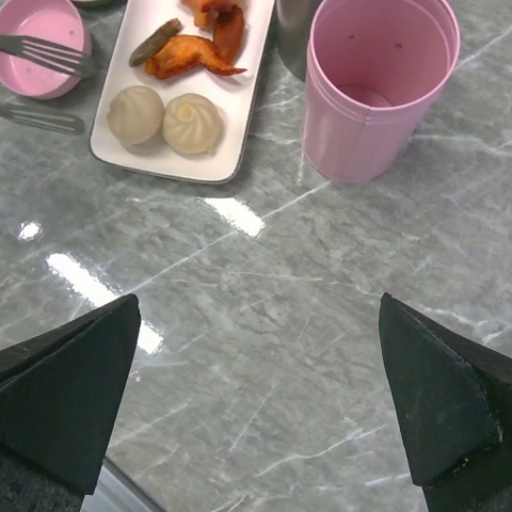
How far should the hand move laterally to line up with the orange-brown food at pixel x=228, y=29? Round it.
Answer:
4 cm left
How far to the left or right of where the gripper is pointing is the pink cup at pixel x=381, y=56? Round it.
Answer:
10 cm right
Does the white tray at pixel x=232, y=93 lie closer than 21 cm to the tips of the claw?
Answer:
no
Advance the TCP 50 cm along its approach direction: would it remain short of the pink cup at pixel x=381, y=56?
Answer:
no
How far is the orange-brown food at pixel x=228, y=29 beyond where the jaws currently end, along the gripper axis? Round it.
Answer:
approximately 38 cm
